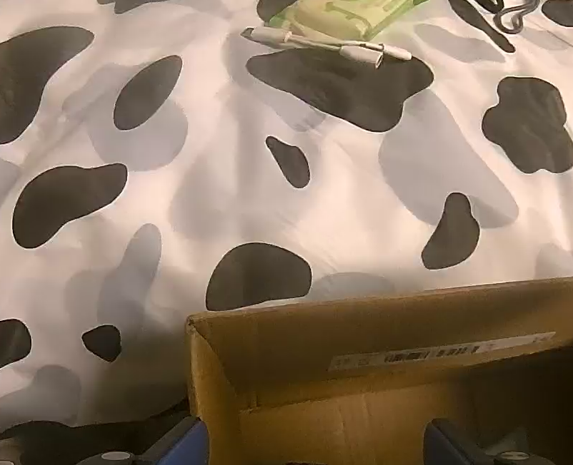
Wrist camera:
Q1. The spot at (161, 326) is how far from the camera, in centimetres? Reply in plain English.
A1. The range from the camera to the spot at (161, 326) is 25.4 centimetres.

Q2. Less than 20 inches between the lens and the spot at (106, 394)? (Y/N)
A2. Y

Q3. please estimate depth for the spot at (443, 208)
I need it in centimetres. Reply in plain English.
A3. The distance between the lens and the spot at (443, 208) is 26.9 centimetres.

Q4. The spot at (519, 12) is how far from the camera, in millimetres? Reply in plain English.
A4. From the viewpoint of this photo, the spot at (519, 12) is 363 millimetres away.

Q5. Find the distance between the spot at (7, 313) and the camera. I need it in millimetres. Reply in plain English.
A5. The spot at (7, 313) has a depth from the camera of 242 millimetres.

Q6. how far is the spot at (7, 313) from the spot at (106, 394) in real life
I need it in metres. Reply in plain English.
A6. distance from the spot at (106, 394) to the spot at (7, 313) is roughly 0.074 metres

